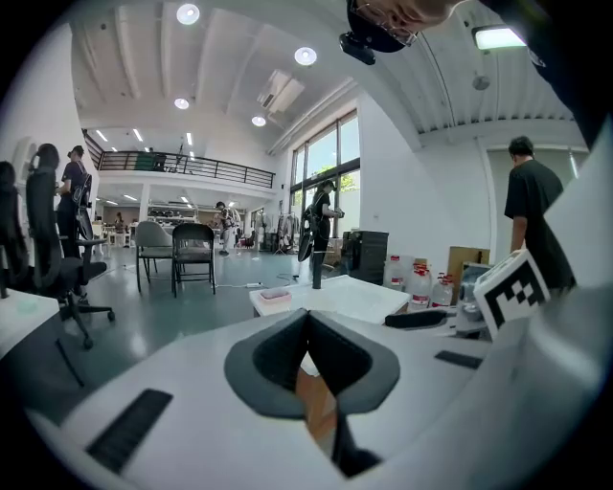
How far away from the viewer does pixel <415, 144> sit? Give it in feet. Answer in JSON. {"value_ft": 5.8}
How far away from the viewer does pixel <342, 127> sit? Give it in feet. Answer in JSON. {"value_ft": 12.1}
How far away from the viewer does pixel <222, 297> sit? Give it in feet. Answer in JSON. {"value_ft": 4.6}
How far away from the viewer does pixel <249, 226> sit? Give it in feet. Answer in JSON. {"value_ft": 20.3}
How far away from the viewer does pixel <279, 125> sit? Give it in feet. Answer in JSON. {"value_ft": 14.9}
How far away from the viewer does pixel <361, 136> sit? Give it in feet. Answer in JSON. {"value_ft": 9.2}
Based on this photo, what's the distance between pixel <342, 127> and pixel <361, 136>? Give it in feet. Answer in JSON. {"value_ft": 4.5}
Please report the distance between the lens and pixel <201, 139>. Give it in feet. Answer in JSON. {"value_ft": 13.2}
